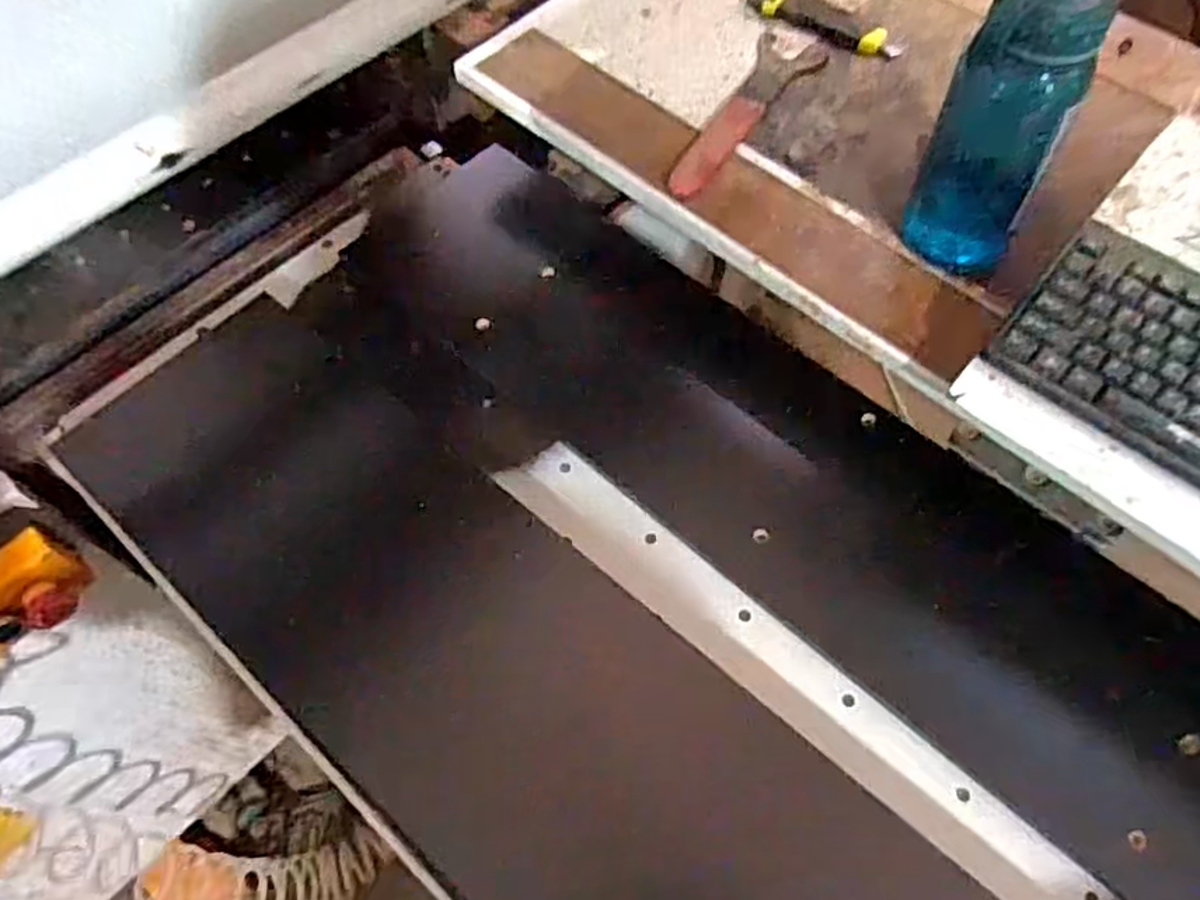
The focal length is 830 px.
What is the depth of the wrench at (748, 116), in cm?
75.3
